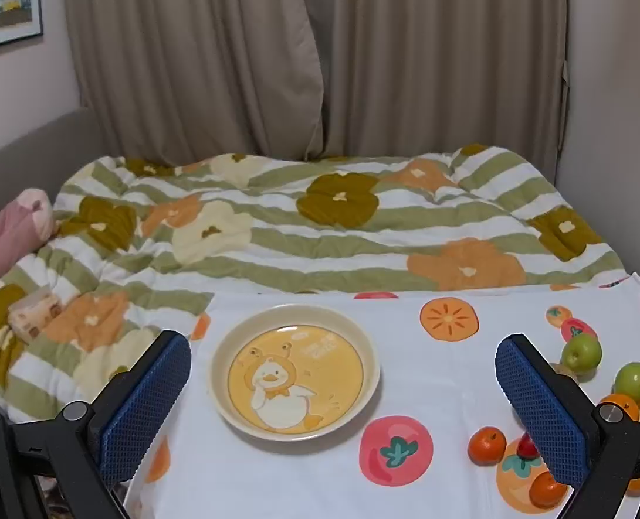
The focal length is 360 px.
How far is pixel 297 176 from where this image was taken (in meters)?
1.230

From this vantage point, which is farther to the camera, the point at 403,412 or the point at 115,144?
the point at 115,144

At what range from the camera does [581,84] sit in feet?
3.308

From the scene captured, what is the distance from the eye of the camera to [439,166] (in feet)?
4.153

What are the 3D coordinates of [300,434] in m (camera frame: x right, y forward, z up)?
(-0.022, 0.324, -0.172)

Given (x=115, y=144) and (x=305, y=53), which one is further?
(x=115, y=144)

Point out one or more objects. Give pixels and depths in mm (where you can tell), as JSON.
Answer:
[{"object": "striped flower quilt", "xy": [324, 225], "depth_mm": 1036}, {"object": "pink plush", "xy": [4, 239]}]

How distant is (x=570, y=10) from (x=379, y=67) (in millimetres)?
871

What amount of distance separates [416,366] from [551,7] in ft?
4.791

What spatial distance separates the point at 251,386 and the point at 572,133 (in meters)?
1.487

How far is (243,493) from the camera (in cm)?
30.1

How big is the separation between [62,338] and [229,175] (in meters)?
0.886

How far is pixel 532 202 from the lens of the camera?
0.995m

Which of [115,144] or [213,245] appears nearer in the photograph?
[213,245]

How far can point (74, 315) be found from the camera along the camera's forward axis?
0.760 meters

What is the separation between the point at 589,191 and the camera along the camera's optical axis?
42.97 inches

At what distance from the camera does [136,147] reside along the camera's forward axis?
1.485 meters

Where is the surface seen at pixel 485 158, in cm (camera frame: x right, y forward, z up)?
(57.7, 113.6, 34.9)
